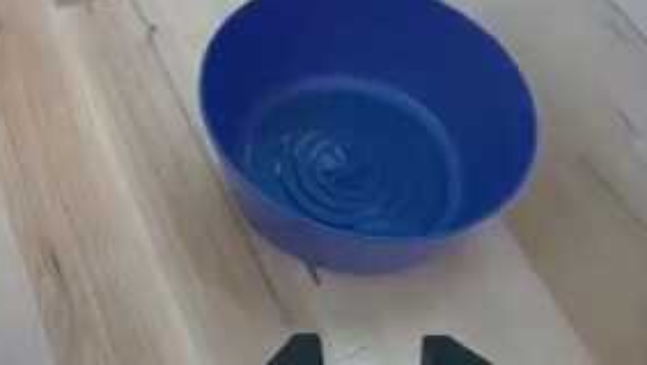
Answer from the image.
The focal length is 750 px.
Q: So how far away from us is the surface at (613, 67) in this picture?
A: 352 mm.
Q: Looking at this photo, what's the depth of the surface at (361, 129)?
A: 303 mm.
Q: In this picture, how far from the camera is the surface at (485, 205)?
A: 264 mm.
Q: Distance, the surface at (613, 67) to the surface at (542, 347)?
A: 154 mm.
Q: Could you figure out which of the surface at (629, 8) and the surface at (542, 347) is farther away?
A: The surface at (629, 8).
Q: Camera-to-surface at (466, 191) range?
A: 285 mm.
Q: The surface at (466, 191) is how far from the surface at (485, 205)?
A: 22 mm.
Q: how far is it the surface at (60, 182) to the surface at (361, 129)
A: 118 mm.
